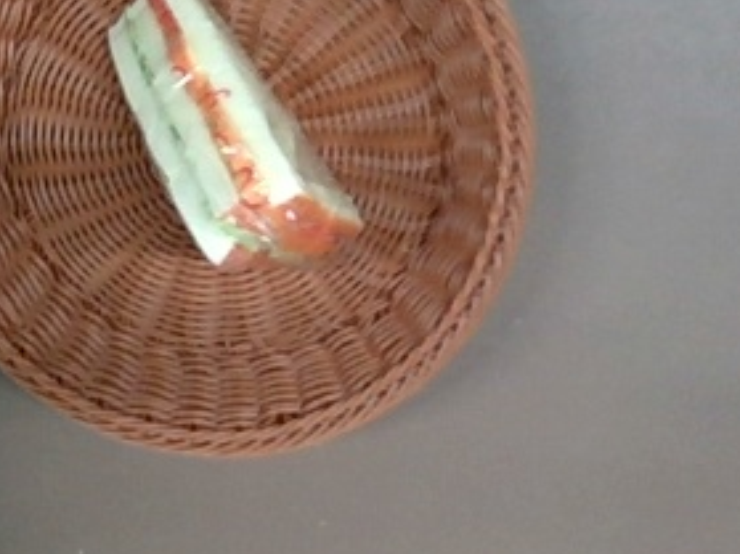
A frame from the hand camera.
**Question:** Find the distance between point (738, 231) and the camera. Roughly is fine.
**Answer:** 55 centimeters.

**Question:** Compute the depth of point (499, 223) in camera coordinates. Roughly is fine.
**Answer:** 48 centimeters.

**Question:** Point (346, 120) — depth? Roughly is fine.
**Answer:** 51 centimeters.

**Question:** What's the z-distance of point (115, 409) from the camera? Roughly is fine.
**Answer:** 51 centimeters.

